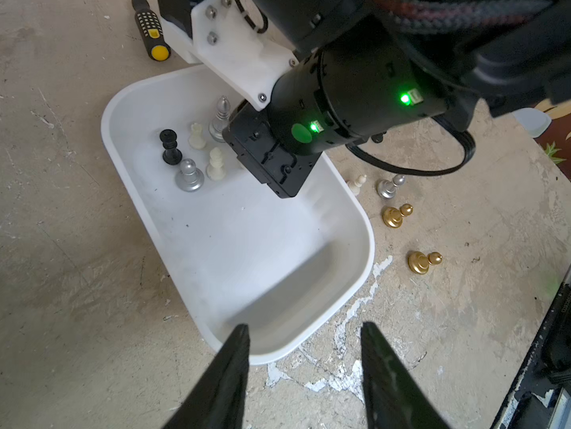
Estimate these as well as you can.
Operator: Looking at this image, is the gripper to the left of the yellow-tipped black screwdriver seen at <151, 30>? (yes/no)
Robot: No
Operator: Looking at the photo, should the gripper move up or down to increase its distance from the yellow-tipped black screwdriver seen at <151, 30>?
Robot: Down
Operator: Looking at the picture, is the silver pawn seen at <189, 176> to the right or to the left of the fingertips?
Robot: Left
